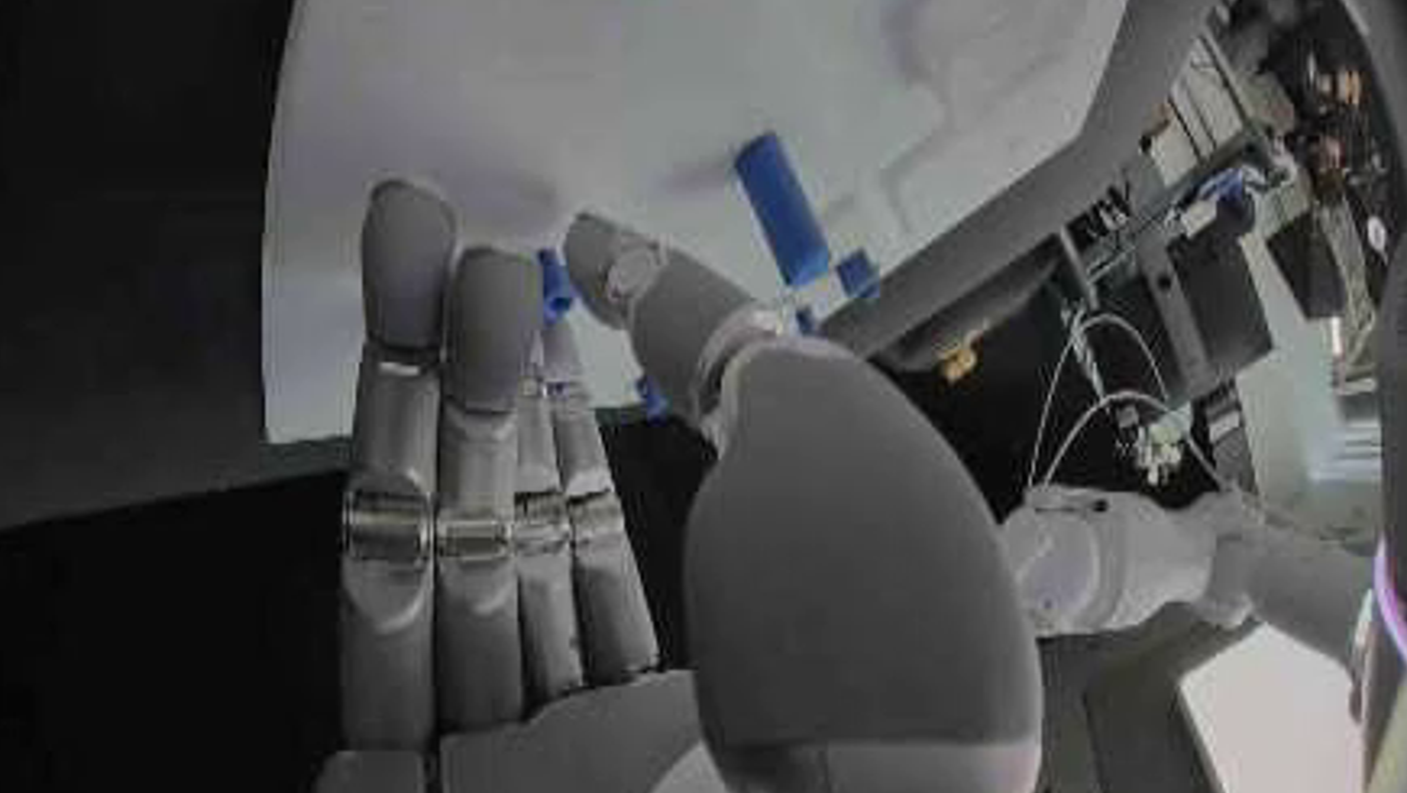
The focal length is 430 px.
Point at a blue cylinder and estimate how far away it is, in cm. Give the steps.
Location: (777, 199)
Edges: (754, 142), (813, 279)
Apparent size = √((813 − 754)² + (279 − 142)²) = 149 px
Physical size ≈ 4.6 cm
Distance from the camera = focal length × physical size ÷ apparent size = 430 × 4.6 ÷ 149 = 13.3 cm
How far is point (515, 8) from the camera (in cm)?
7.4
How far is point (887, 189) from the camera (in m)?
0.206
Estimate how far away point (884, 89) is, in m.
0.138
